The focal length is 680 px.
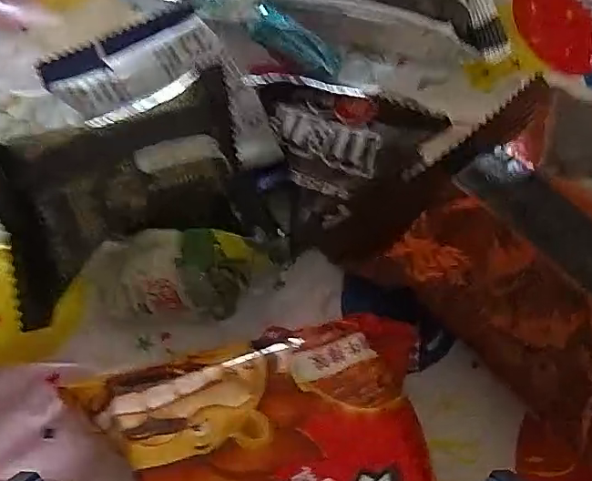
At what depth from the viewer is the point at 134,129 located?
17.3cm

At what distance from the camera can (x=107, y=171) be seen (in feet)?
0.551

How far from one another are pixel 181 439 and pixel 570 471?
118 mm

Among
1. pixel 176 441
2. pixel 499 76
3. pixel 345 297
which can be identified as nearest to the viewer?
pixel 176 441

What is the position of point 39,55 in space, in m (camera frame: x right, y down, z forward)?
(-0.092, -0.069, 0.230)

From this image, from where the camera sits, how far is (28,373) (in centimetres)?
18.3

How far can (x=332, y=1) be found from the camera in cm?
22.8

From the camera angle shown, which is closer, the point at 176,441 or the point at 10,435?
the point at 176,441

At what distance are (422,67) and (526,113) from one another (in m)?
0.063

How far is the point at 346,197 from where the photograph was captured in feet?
0.611

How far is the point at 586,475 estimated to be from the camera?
0.185 meters

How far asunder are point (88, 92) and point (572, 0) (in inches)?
8.00

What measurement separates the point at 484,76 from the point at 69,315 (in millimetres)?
168

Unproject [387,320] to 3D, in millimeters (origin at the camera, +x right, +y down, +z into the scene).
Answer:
(25, 21, 185)

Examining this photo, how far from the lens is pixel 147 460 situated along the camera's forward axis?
0.478ft

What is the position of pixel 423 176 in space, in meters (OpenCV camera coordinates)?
(0.035, -0.018, 0.184)

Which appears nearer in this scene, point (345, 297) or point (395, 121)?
point (395, 121)

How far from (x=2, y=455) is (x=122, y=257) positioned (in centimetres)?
6.6

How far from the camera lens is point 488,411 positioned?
0.630 feet

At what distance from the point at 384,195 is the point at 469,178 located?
24mm

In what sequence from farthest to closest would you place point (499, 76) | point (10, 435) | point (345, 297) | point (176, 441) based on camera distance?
point (499, 76)
point (345, 297)
point (10, 435)
point (176, 441)

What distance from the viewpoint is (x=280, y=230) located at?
0.189 metres

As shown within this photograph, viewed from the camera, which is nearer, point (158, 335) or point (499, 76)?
point (158, 335)
